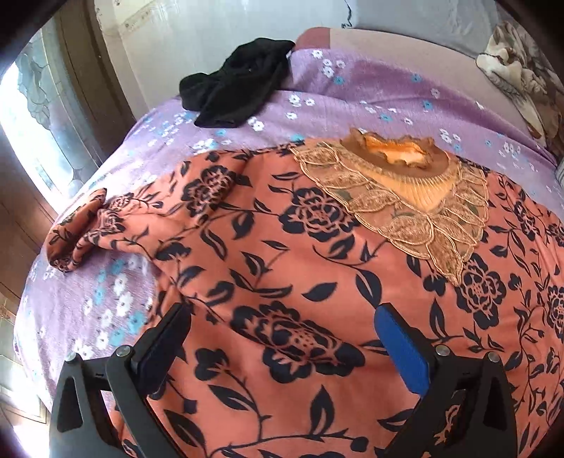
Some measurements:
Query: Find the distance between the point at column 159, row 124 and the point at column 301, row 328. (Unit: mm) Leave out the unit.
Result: 600
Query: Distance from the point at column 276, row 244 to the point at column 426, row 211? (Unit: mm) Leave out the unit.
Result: 155
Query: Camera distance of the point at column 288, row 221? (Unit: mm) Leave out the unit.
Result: 191
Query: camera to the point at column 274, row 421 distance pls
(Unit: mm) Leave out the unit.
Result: 92
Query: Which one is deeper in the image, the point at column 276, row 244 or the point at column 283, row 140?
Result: point at column 283, row 140
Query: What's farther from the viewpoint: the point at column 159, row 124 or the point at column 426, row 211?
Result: point at column 159, row 124
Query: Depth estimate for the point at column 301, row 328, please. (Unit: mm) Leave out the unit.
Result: 123
